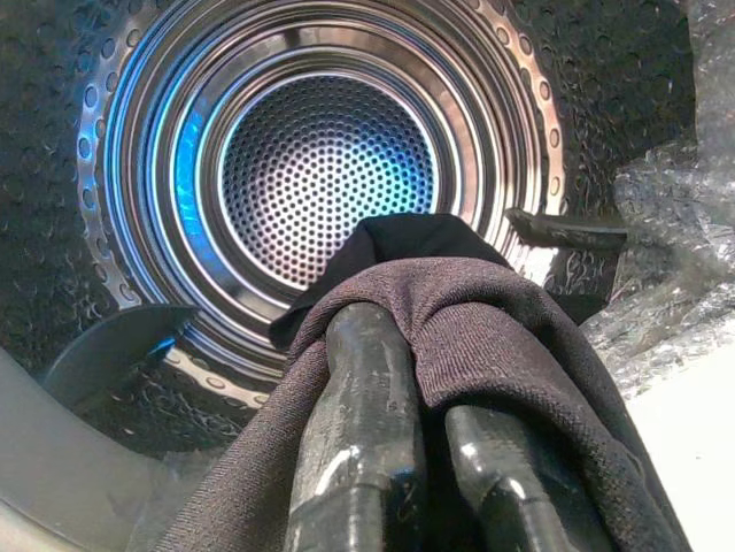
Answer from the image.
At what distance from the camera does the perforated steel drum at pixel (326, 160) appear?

It's about 27.9 in away.

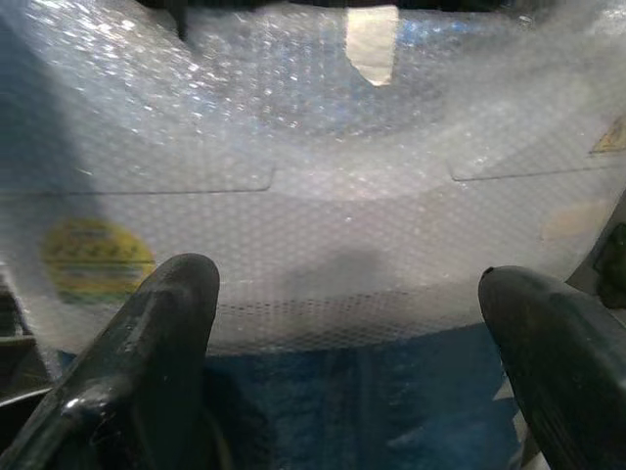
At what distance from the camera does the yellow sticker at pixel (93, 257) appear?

It's about 11.8 in away.

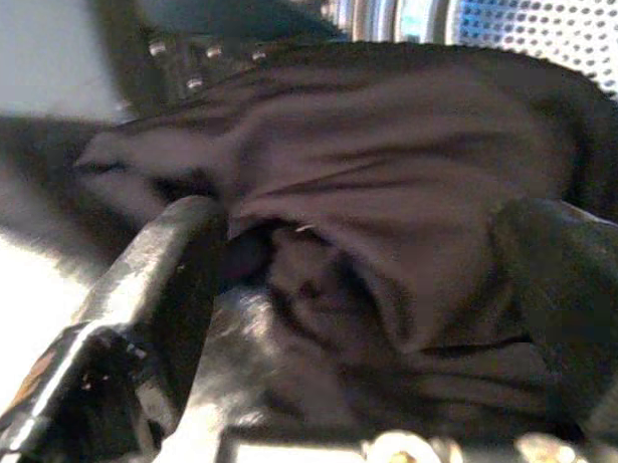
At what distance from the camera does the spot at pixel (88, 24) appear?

It's about 9.5 in away.

